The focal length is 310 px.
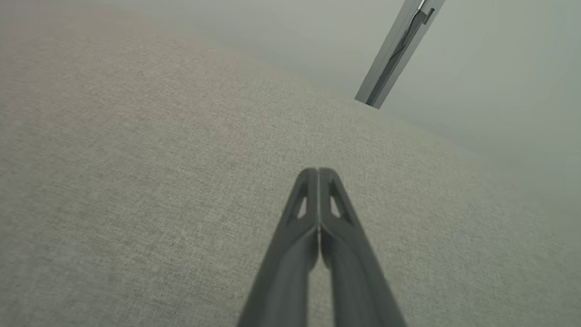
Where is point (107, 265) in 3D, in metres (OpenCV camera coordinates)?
(-0.091, 0.051, 0.165)

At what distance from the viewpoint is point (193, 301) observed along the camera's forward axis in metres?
0.164

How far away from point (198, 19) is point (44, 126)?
0.556 meters

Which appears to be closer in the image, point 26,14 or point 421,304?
point 421,304

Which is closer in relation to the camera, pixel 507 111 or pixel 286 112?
pixel 286 112

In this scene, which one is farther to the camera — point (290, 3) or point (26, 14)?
point (290, 3)

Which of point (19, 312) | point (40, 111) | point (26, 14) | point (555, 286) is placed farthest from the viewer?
point (26, 14)

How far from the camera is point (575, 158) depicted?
69.9 centimetres

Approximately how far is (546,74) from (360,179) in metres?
0.640

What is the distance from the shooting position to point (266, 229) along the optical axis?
206 mm

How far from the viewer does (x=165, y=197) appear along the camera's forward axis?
7.93 inches

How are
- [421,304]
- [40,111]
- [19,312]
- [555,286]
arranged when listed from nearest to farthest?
[19,312], [421,304], [40,111], [555,286]

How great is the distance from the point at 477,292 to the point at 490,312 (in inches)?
0.61

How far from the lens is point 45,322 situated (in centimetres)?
14.2

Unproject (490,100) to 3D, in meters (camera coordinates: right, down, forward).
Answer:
(0.466, -0.146, 0.671)

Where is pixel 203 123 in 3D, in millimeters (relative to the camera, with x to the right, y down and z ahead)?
(-71, -34, 268)

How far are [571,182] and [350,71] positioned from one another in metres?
0.662

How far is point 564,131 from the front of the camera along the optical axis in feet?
2.200

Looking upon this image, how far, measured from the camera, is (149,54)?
33.4 cm

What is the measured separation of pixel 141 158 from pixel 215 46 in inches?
10.06

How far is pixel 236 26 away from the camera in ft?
2.236

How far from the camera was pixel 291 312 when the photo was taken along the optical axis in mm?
62

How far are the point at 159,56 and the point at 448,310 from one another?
1.148ft
